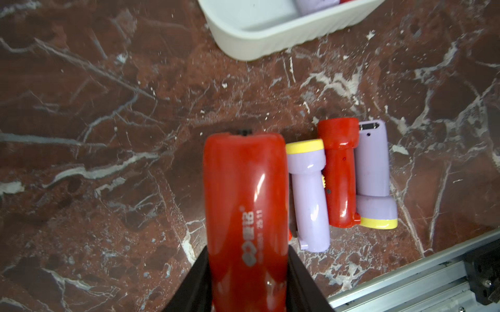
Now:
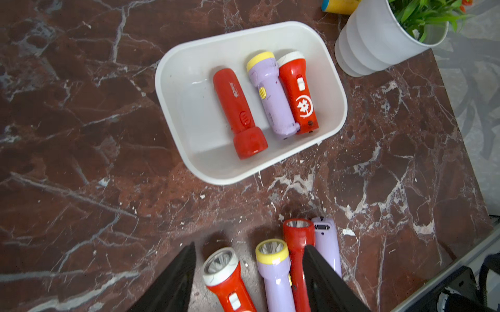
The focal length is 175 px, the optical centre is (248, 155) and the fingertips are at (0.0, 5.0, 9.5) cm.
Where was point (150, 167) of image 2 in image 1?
[168, 47]
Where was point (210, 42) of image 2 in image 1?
out of view
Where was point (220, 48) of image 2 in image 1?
out of view
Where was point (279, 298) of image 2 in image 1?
[308, 192]
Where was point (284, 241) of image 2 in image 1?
[319, 138]
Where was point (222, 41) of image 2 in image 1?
out of view
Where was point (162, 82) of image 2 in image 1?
out of view
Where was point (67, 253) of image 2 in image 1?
[90, 125]
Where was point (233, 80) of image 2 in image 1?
out of view
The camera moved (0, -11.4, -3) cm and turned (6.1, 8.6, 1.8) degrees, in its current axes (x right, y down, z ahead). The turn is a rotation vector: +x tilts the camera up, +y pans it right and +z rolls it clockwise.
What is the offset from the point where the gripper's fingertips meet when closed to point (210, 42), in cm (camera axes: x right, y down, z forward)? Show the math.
Match in image 1: out of view, so can't triangulate
Depth ≈ 21.3 cm
Right of the camera ≈ -4.7 cm
Down from the camera ≈ -12.9 cm
Offset = (right, down, depth) − fingertips = (-4.7, -12.9, 21.3) − (0.0, 5.0, 9.5) = (-4.7, -17.9, 11.8) cm
If I closed now, would that point be between the fingertips? no
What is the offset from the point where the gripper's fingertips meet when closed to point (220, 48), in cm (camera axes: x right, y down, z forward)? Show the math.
Match in image 1: out of view, so can't triangulate
Depth ≈ 22.9 cm
Right of the camera ≈ -3.6 cm
Down from the camera ≈ -13.1 cm
Offset = (right, down, depth) − fingertips = (-3.6, -13.1, 22.9) − (0.0, 5.0, 9.5) = (-3.6, -18.1, 13.4) cm
If I closed now, would that point be between the fingertips? no
